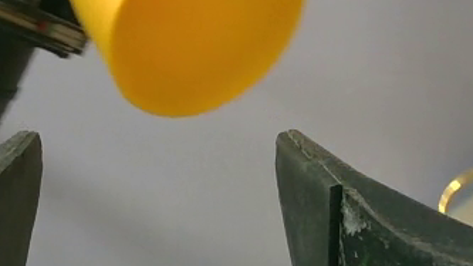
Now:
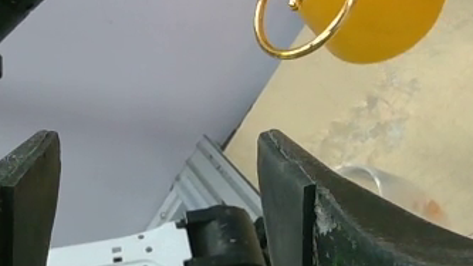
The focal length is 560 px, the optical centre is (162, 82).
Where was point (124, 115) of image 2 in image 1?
[201, 260]
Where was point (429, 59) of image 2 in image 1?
out of view
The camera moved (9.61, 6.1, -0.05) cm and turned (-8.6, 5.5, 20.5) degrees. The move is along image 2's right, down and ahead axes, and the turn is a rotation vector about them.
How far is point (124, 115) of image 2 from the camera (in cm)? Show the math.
In image 1: (201, 260)
Lens distortion: small
With the camera's turn undone = (201, 260) rotated by (8.6, -5.5, -20.5) degrees = (191, 157)
Shift in x = 191 - 124 = 67 px
Pixels from centre = 191 - 162 = 29 px
Depth = (focal length * move right - pixels from centre * move ahead) / shift = (560 * 9.61 - 29 * (-0.05)) / 67 = (5381.6 - (-1.45)) / 67 = 5383.05 / 67 = 80.3 cm
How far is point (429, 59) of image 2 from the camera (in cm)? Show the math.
In image 1: out of view, so can't triangulate
Estimated depth ≈ 57.7 cm
